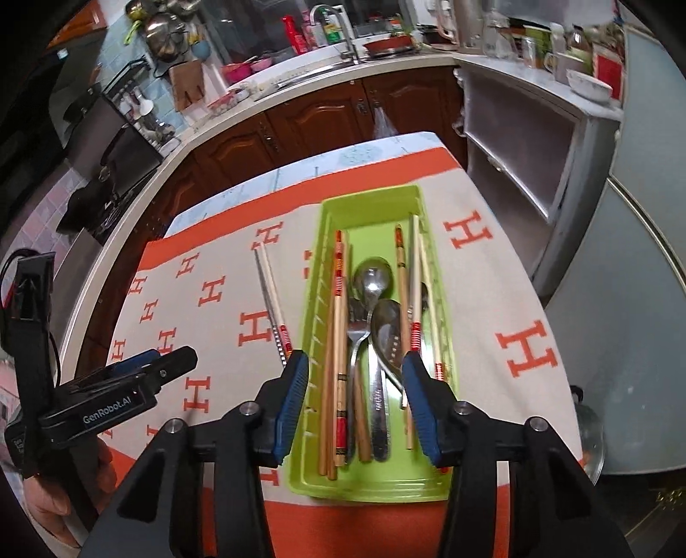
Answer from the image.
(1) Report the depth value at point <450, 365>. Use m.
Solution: About 0.166 m.
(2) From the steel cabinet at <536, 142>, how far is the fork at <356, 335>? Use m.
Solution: About 0.653 m.
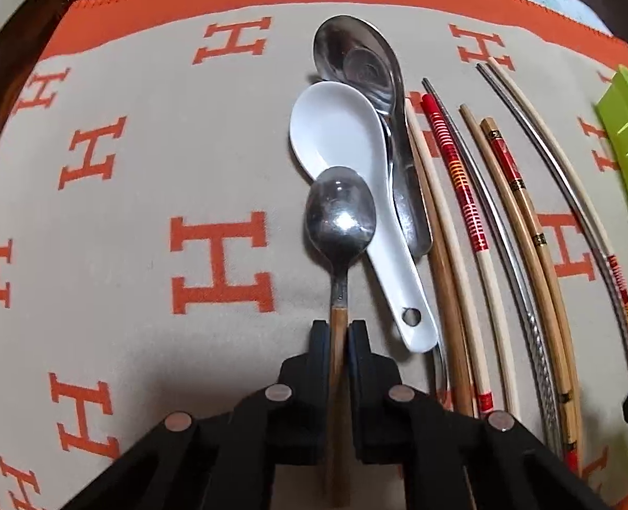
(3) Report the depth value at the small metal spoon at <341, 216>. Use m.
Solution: About 0.124 m.
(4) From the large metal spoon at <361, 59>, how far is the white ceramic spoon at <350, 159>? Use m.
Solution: About 0.053 m.
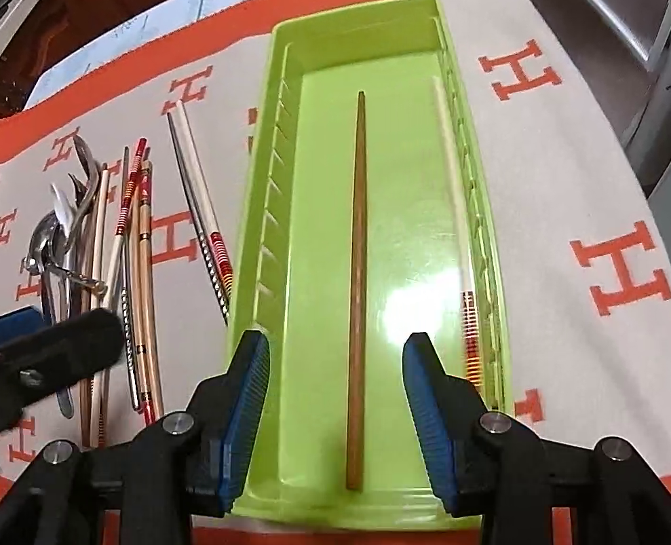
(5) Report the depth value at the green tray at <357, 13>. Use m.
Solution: About 0.245 m.
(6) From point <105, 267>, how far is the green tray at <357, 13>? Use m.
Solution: About 0.262 m.
